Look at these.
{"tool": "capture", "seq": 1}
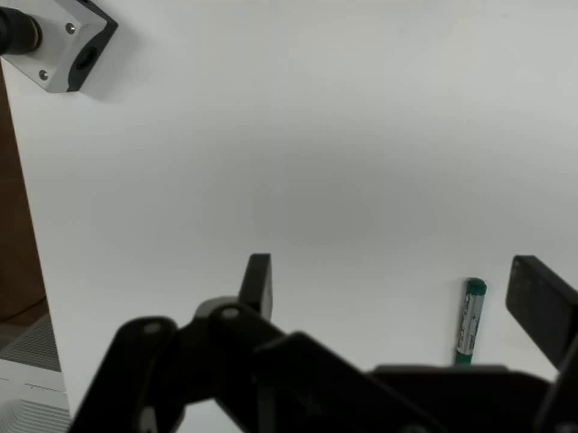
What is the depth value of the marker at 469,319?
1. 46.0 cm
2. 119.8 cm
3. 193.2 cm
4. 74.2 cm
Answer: 1. 46.0 cm
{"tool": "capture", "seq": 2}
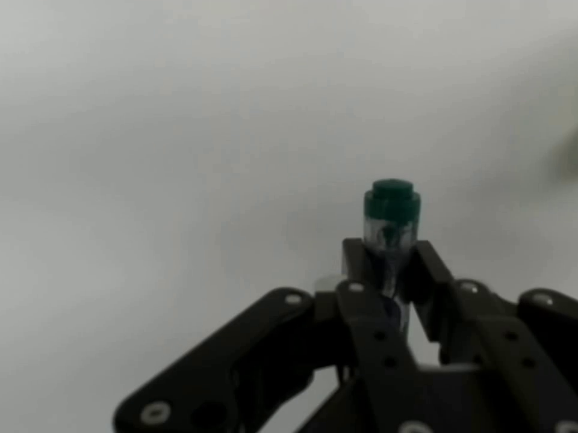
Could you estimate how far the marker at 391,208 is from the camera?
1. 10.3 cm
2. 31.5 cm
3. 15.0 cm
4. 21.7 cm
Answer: 3. 15.0 cm
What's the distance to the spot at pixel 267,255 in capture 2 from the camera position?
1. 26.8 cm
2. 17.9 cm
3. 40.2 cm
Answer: 1. 26.8 cm
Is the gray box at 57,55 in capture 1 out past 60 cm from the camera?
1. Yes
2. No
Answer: 2. No
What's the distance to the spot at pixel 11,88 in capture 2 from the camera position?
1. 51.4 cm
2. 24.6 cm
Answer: 2. 24.6 cm
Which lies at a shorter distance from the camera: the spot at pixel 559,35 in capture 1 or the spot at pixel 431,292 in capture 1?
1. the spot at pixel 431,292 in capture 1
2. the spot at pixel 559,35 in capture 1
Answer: 2. the spot at pixel 559,35 in capture 1
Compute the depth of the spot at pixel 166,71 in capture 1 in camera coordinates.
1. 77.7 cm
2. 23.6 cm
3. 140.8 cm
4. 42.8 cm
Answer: 4. 42.8 cm
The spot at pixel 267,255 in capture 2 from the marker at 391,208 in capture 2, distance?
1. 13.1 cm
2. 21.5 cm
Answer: 1. 13.1 cm
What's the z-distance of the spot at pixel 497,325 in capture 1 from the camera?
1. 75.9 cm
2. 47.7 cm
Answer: 2. 47.7 cm
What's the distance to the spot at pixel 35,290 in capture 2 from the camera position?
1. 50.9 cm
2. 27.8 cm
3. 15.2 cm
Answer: 2. 27.8 cm
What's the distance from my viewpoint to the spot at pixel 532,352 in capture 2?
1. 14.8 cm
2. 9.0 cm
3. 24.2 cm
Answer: 2. 9.0 cm
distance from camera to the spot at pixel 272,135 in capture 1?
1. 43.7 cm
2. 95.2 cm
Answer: 1. 43.7 cm
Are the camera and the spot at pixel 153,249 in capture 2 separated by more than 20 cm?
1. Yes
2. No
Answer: 1. Yes
